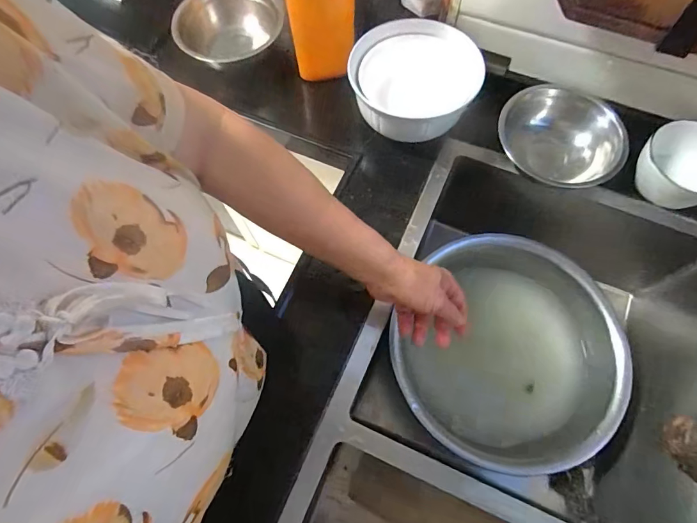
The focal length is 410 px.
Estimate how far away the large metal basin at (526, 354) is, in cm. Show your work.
Edges: (389, 354), (630, 354)
True size ~ 37.6 cm
Size in pixels = 630 - 389 = 241 px
Depth = focal length * true size / size in pixels = 410 * 37.6 / 241 = 64.0 cm
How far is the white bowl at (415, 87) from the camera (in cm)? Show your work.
Edges: (347, 76), (485, 76)
True size ~ 18.9 cm
Size in pixels = 485 - 347 = 138 px
Depth = focal length * true size / size in pixels = 410 * 18.9 / 138 = 56.2 cm
